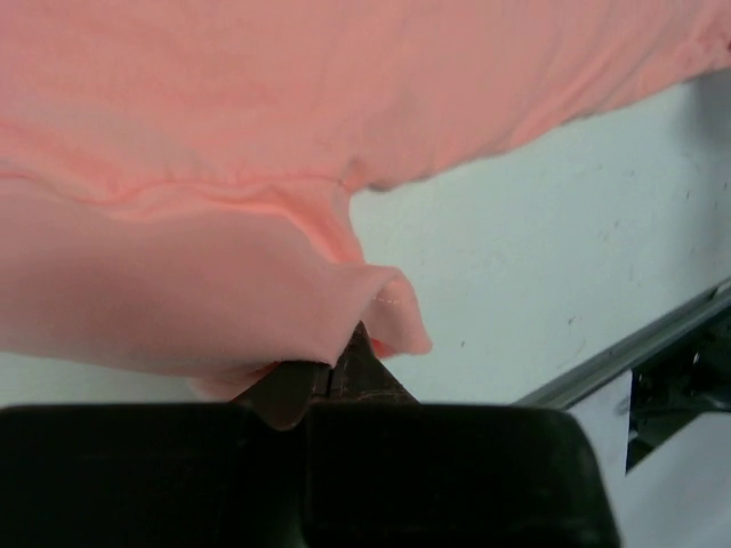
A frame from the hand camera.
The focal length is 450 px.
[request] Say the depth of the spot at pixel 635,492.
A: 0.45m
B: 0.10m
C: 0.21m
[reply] A
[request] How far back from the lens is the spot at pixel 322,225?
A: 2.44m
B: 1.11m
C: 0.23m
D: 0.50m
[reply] C
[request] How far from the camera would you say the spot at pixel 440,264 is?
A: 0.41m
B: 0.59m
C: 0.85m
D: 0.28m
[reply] D
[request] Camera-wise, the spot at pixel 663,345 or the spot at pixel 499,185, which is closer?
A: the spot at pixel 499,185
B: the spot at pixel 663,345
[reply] A
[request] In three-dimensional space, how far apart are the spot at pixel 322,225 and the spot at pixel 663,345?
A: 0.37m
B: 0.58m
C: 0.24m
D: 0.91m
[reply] A
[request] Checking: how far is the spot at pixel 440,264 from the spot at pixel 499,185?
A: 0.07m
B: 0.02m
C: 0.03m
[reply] A
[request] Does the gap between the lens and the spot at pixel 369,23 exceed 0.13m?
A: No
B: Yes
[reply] B
